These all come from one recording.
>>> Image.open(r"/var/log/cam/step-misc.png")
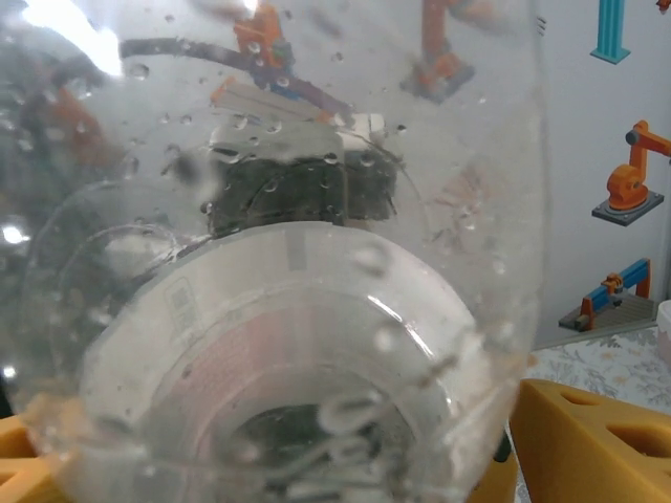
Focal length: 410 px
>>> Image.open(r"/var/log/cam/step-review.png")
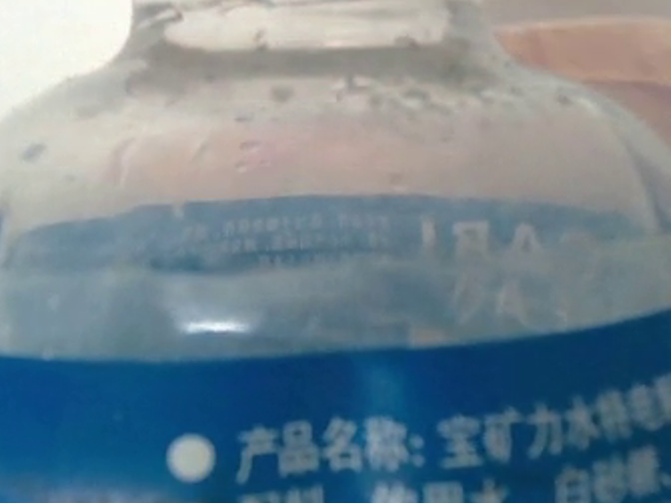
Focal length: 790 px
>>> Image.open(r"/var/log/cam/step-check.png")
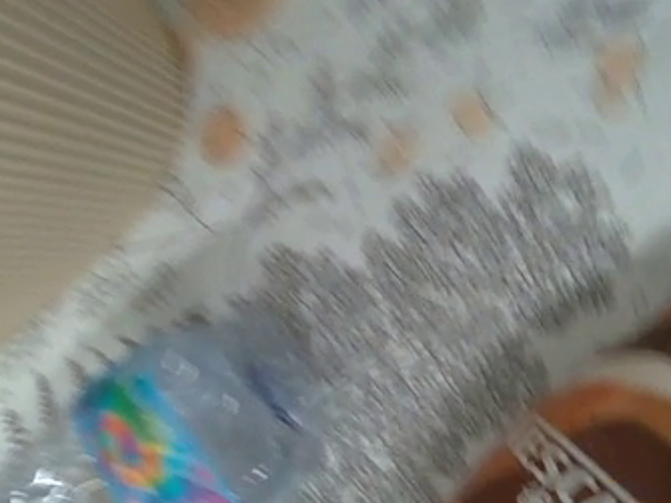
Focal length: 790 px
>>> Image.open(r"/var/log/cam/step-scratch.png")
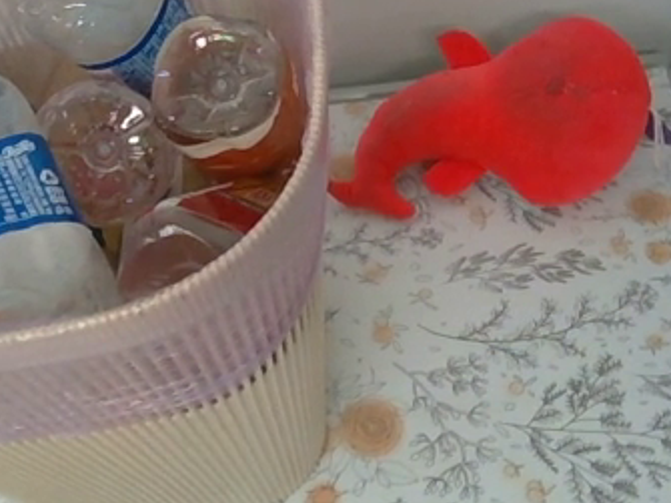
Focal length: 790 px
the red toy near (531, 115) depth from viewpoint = 0.52 m
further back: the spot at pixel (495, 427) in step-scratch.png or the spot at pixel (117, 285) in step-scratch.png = the spot at pixel (495, 427) in step-scratch.png
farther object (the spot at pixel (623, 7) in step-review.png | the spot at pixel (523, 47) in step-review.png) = the spot at pixel (623, 7) in step-review.png
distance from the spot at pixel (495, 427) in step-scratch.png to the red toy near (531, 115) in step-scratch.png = 0.20 m
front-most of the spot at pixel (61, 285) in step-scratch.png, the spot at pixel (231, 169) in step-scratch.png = the spot at pixel (61, 285) in step-scratch.png
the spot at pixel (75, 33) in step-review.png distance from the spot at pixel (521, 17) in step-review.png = 0.27 m
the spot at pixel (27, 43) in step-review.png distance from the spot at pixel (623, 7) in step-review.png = 0.36 m
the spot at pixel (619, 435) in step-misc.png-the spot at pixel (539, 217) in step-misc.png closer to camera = the spot at pixel (619, 435) in step-misc.png
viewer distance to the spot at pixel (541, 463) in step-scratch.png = 0.48 m
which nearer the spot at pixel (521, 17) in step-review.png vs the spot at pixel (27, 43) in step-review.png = the spot at pixel (521, 17) in step-review.png
